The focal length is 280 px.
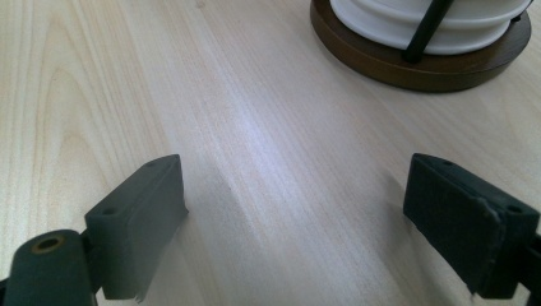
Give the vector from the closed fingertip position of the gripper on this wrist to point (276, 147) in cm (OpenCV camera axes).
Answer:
(-0.6, -0.9, 0.3)

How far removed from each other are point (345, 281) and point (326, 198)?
0.094ft

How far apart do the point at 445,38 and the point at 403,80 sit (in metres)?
0.022

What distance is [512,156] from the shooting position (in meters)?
0.112

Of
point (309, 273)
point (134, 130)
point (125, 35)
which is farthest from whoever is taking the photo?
point (125, 35)

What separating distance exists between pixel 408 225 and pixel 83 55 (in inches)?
6.70

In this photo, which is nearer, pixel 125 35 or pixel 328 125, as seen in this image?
pixel 328 125

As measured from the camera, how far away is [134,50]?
14.4 cm

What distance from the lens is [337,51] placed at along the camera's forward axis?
0.439 ft

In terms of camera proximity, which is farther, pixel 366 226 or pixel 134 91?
pixel 134 91

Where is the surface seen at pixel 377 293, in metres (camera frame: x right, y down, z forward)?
(0.034, 0.045, 0.088)

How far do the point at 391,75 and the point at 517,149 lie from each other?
0.059m

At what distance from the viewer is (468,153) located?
11.3cm

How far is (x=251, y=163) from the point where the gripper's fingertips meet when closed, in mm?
16

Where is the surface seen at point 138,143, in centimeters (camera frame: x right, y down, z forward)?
(-5.5, -0.4, 11.7)

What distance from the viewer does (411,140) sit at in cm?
11.6

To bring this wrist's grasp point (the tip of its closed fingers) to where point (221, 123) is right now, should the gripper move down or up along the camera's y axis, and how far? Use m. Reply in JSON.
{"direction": "up", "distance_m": 0.019}

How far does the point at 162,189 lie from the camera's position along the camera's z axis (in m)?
0.075

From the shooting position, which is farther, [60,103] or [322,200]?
[60,103]

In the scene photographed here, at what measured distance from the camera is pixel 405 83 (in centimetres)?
12.4

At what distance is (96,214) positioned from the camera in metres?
0.059

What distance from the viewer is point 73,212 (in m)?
0.103

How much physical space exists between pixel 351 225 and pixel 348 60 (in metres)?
0.077

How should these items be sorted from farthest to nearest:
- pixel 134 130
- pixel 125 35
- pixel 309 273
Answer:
pixel 125 35 > pixel 134 130 > pixel 309 273

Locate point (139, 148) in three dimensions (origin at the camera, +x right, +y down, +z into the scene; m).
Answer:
(-0.054, -0.002, 0.115)

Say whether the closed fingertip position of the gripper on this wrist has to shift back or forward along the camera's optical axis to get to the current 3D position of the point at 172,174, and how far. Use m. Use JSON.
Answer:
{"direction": "back", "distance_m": 0.031}

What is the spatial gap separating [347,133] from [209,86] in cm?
6.7
